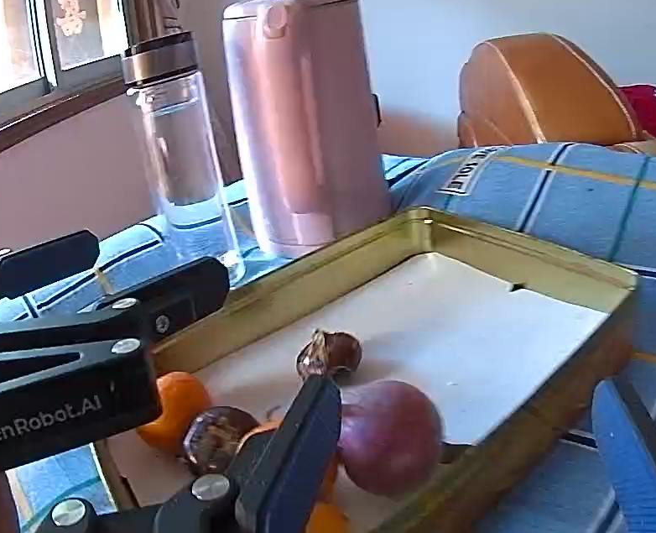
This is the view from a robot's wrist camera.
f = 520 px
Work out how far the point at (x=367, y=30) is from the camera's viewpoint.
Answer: 2.29 meters.
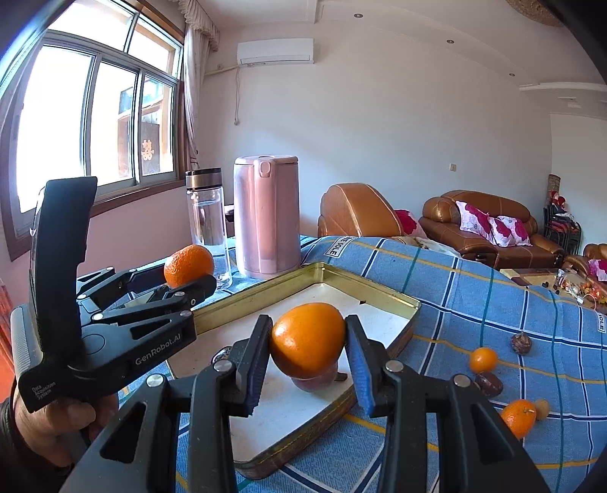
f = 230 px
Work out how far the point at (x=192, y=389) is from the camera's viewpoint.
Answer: 0.06 meters.
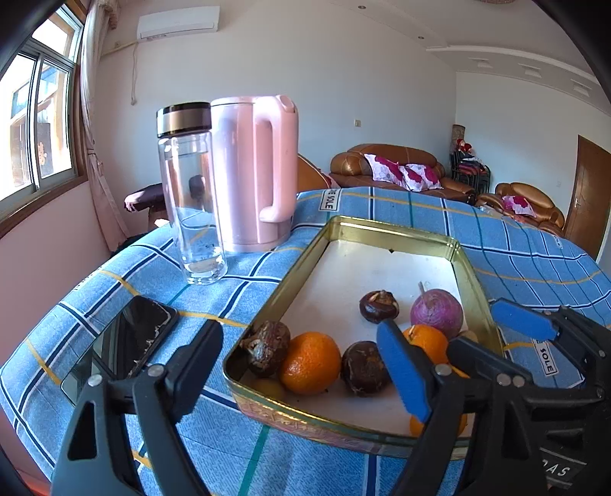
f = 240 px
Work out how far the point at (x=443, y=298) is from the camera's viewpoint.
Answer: 0.17 meters.
